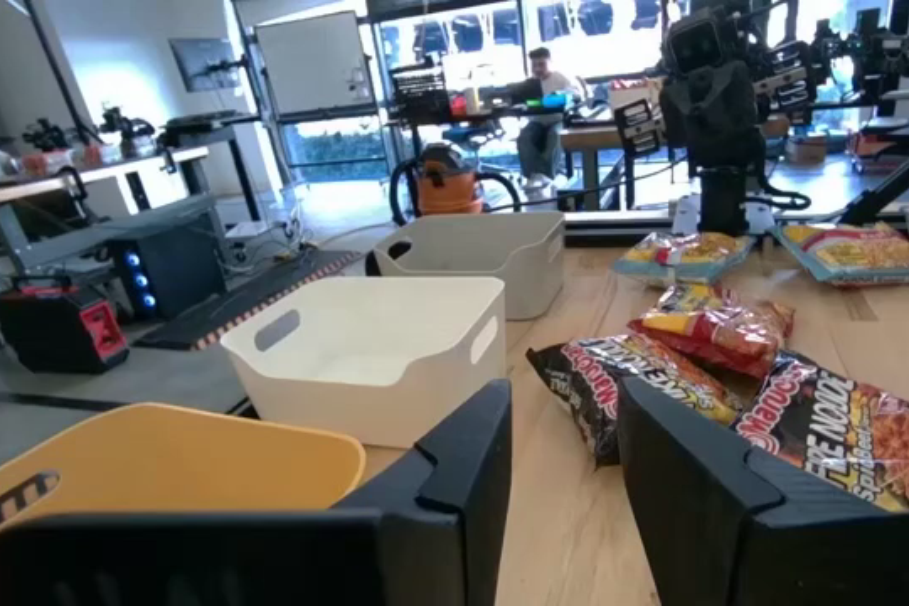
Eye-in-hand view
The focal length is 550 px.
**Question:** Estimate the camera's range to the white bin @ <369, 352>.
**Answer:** 0.528 m

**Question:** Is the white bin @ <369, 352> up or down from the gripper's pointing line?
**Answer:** down

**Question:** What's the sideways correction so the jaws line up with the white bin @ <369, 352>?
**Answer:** left by 0.149 m

